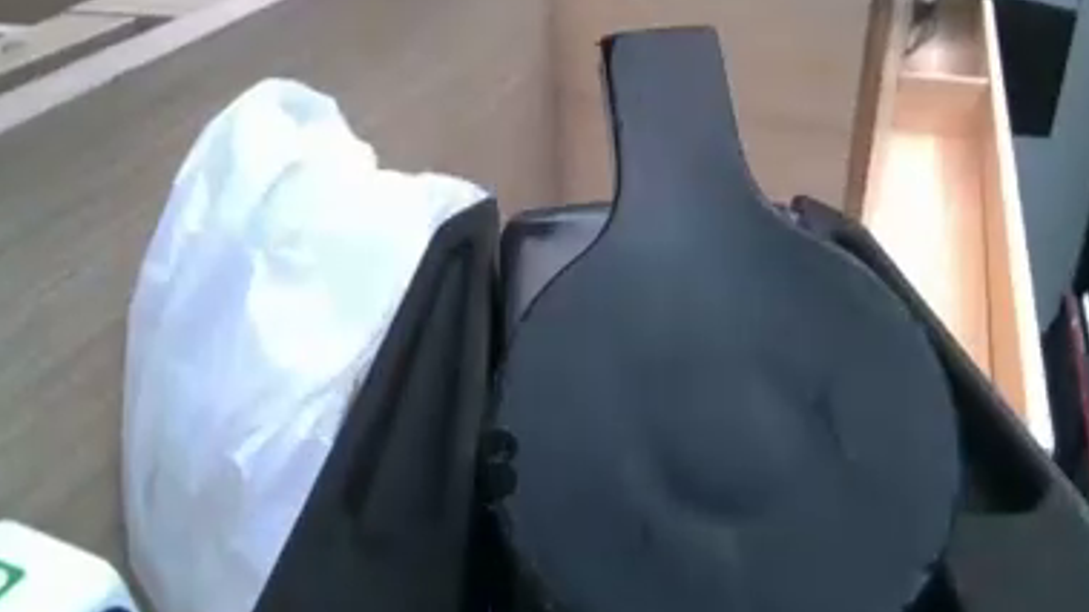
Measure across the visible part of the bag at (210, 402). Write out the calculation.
Actual span ≈ 19.3 cm
Endpoints: (130, 548), (356, 138)
Apparent span = √((356 − 130)² + (548 − 138)²) = 468 px
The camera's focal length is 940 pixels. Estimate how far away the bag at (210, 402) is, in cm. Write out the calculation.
Distance = focal length × actual span / apparent span = 940 × 19.3 / 468 = 38.8 cm
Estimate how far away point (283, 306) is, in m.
0.361
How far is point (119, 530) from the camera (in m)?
0.384
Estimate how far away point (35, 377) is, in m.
0.337
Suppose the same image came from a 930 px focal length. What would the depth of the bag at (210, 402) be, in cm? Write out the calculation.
Distance = focal length × actual span / apparent span = 930 × 19.3 / 468 = 38.4 cm
